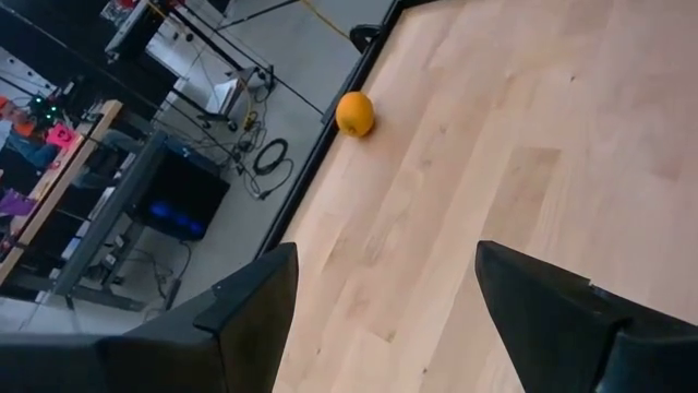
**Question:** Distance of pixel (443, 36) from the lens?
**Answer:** around 21.9 inches

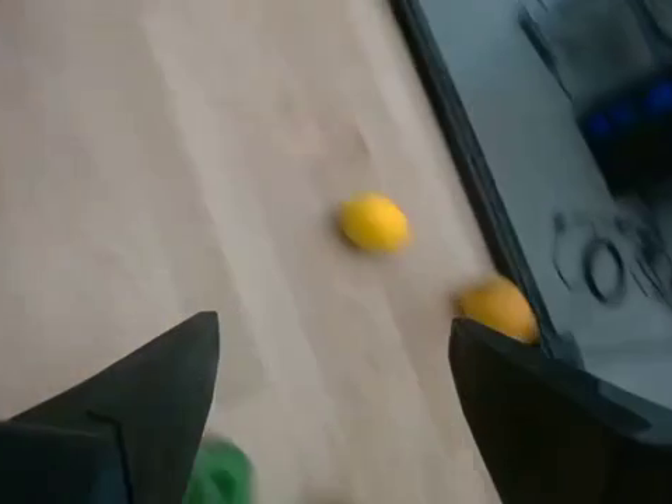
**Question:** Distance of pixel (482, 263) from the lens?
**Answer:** around 20.7 inches

